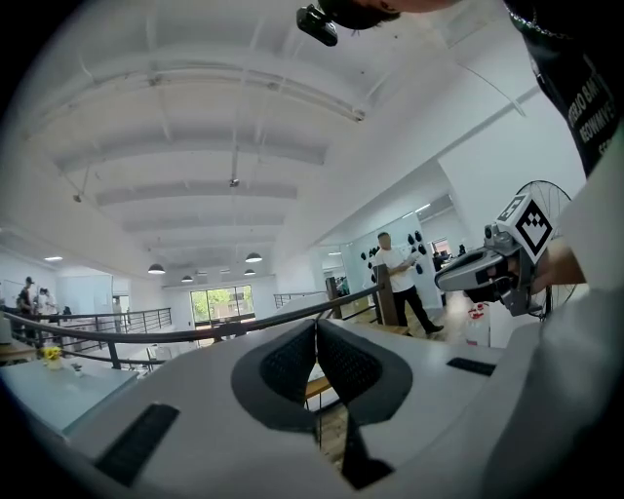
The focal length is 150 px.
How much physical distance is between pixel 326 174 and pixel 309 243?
64.85 inches

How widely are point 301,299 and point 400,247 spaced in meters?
2.759

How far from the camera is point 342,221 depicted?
2.568 metres

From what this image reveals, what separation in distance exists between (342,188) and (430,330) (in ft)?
9.364

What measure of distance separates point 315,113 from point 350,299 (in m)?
2.717

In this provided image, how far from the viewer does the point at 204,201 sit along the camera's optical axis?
3225 millimetres

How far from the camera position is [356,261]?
483.7 cm

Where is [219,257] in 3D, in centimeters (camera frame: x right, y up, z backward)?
(-410.5, -41.2, -581.5)

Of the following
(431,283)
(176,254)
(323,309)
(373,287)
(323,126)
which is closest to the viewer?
(323,309)

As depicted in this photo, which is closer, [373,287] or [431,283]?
[373,287]

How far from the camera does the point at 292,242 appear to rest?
179.65 inches

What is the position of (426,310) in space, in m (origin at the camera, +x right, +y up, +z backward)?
(2.609, -1.437, -2.762)

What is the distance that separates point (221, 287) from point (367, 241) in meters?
6.092

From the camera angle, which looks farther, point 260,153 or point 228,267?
point 228,267

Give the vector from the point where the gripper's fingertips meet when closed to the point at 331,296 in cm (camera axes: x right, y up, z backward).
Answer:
(38.2, -97.2, -289.8)

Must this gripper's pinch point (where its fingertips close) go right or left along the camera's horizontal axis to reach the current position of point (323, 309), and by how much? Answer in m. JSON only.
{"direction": "right", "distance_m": 0.087}

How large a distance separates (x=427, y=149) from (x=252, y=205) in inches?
163.75

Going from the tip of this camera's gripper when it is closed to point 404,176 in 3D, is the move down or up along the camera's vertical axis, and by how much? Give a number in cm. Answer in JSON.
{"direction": "up", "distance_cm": 89.9}

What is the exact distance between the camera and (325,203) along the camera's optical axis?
2.912 metres

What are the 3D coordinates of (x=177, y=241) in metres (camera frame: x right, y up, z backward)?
(-4.851, 0.258, -4.168)

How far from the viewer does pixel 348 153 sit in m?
2.185

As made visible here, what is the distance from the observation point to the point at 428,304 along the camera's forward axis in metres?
2.859

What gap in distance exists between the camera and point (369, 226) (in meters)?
3.879

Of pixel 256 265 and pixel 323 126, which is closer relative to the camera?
pixel 323 126

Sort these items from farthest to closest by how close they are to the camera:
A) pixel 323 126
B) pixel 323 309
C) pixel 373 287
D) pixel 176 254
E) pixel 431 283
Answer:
pixel 176 254
pixel 431 283
pixel 323 126
pixel 373 287
pixel 323 309

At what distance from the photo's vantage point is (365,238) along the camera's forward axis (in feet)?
14.657

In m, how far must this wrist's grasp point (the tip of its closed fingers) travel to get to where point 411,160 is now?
1.958
